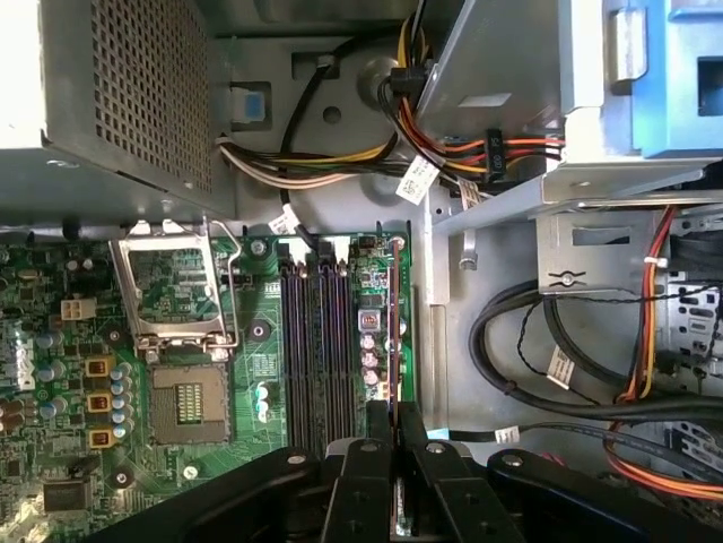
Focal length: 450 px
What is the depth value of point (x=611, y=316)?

9.8 inches.

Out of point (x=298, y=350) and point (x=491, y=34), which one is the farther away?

Point (x=298, y=350).

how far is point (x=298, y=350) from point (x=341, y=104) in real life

5.2 inches.

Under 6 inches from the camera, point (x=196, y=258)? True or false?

False.

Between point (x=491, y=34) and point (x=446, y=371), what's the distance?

6.9 inches.

